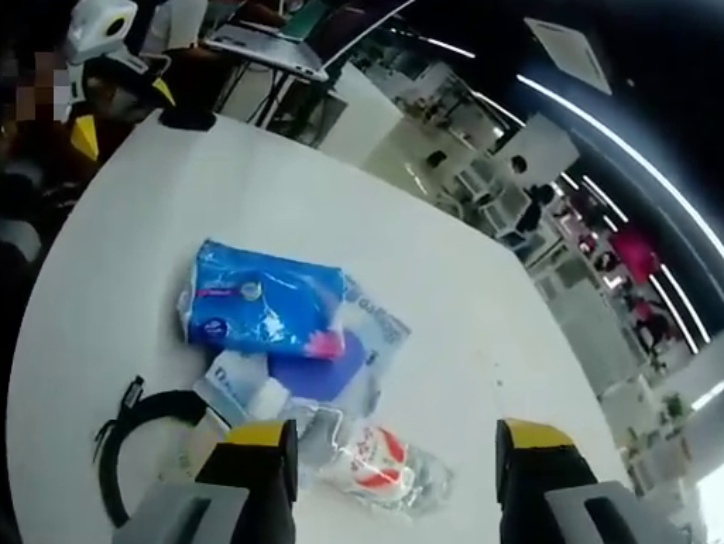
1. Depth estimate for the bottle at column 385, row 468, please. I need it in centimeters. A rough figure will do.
18 cm.
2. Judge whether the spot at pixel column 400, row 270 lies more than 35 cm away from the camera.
Yes.
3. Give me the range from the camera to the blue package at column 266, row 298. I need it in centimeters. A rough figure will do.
22 cm.
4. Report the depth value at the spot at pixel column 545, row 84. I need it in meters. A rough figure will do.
3.39 m.
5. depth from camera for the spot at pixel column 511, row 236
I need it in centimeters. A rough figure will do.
292 cm.
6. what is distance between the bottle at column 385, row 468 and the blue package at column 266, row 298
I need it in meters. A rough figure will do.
0.15 m.
